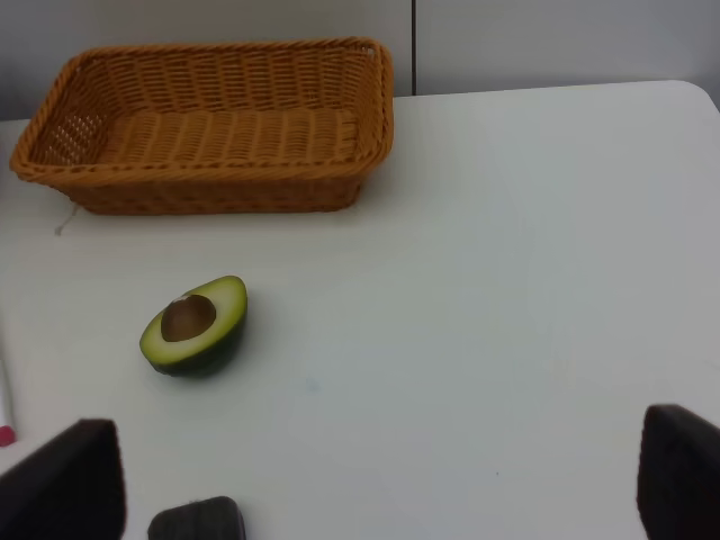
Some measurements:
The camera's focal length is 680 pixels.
### How far sideways must you move the gripper to be aligned with the halved avocado?
A. 0.101 metres to the right
B. 0.101 metres to the left
B

### How far does the camera sit from the halved avocado?
A. 0.433 metres
B. 0.721 metres
A

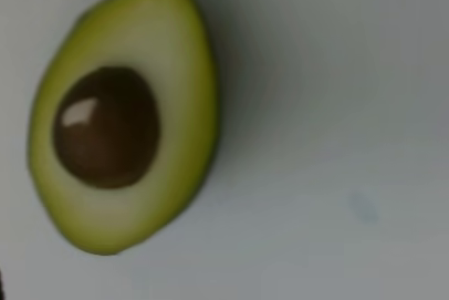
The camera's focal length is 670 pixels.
### How far sideways must you move the gripper to be aligned with the halved avocado?
A. 0.035 metres to the right
B. 0.035 metres to the left
B

### How far does the camera sit from the halved avocado?
A. 0.202 metres
B. 0.103 metres
C. 0.053 metres
D. 0.027 metres
A

